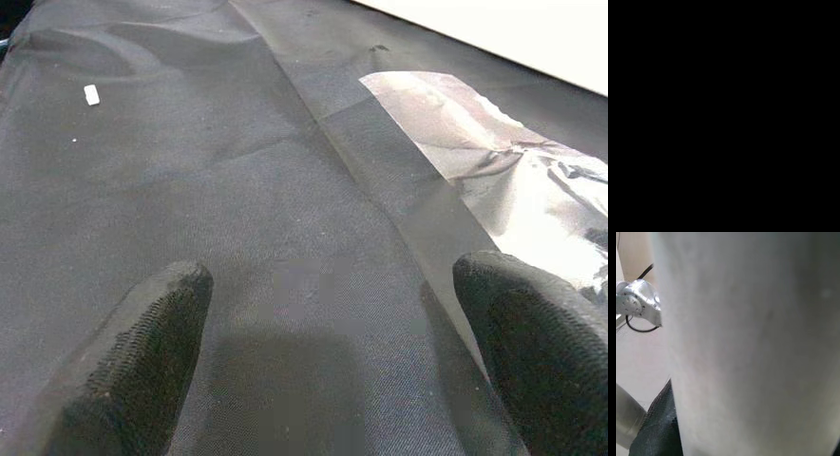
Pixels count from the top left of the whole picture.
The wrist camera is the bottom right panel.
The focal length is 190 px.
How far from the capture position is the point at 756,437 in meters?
0.057

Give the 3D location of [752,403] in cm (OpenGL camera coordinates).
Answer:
(0.7, -1.6, -5.2)

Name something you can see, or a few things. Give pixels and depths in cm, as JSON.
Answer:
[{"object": "leg", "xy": [764, 344], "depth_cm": 4.4}]

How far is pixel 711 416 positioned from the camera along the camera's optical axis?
56 mm

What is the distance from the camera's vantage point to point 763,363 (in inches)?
1.83

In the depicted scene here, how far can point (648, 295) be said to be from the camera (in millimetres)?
289

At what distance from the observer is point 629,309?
303 millimetres

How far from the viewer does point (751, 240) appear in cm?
3.6

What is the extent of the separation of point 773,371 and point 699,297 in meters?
0.025

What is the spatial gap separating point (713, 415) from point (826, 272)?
46mm

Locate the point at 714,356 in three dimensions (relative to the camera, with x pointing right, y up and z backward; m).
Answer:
(-0.003, -0.003, -0.048)

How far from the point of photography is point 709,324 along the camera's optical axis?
4.4cm

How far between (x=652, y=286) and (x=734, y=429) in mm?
302

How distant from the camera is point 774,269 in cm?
3.7

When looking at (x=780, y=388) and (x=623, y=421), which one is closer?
(x=780, y=388)

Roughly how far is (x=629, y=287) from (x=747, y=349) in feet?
1.005
